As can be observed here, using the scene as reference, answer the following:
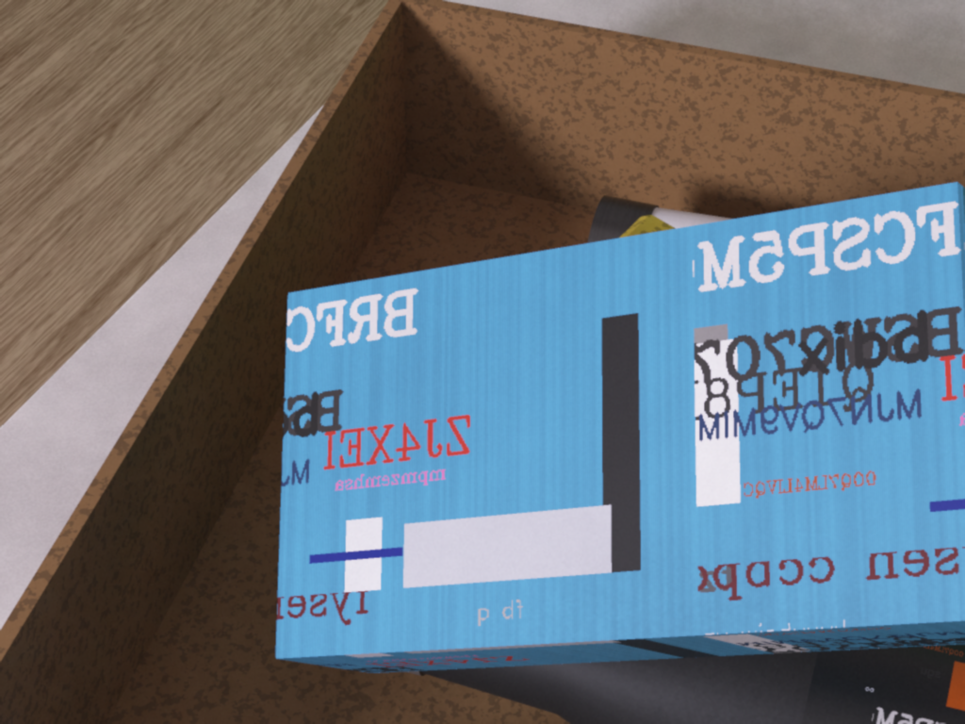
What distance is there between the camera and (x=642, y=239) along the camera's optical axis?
444mm

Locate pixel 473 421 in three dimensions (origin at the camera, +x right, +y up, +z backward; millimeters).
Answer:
(-2, -13, -457)

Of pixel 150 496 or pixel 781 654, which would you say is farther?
pixel 150 496

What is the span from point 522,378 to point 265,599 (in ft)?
0.53

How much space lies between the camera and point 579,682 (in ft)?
1.68

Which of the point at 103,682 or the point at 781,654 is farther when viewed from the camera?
the point at 103,682

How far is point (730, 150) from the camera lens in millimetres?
673

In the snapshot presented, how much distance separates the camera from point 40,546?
0.60 m

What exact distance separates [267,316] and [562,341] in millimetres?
178

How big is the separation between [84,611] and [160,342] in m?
0.16

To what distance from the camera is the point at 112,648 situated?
0.54m

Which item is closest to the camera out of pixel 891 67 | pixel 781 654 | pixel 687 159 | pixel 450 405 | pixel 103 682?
pixel 450 405

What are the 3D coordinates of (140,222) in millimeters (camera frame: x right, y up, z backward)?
(-343, 140, -2046)

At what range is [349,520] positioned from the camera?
1.537 ft

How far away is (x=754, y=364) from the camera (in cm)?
42.4

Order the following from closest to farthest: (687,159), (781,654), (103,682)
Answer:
(781,654) → (103,682) → (687,159)

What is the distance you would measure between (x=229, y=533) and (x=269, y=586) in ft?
0.08

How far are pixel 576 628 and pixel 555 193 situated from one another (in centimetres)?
29.9

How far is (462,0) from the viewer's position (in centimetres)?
80.7

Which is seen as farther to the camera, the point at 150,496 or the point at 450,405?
the point at 150,496

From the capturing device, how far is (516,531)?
1.459ft

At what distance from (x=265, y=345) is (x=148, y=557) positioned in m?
0.09

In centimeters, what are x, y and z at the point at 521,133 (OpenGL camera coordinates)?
(1.3, 7.8, -69.5)
